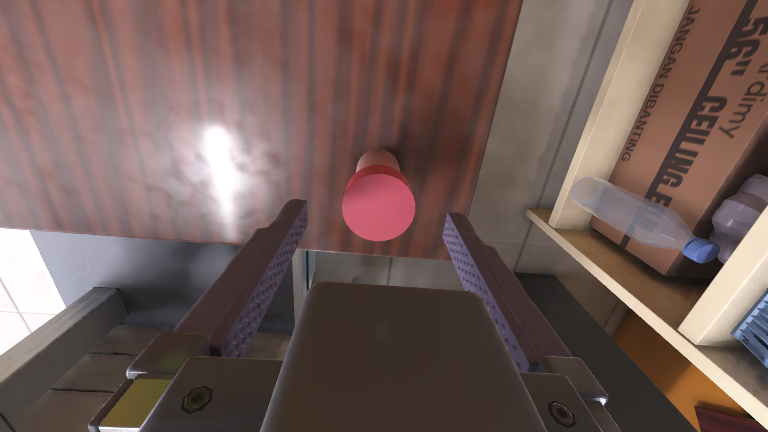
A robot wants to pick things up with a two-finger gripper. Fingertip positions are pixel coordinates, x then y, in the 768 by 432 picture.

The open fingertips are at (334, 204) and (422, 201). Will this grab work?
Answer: Yes

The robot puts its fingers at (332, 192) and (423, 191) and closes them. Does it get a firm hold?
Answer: Yes

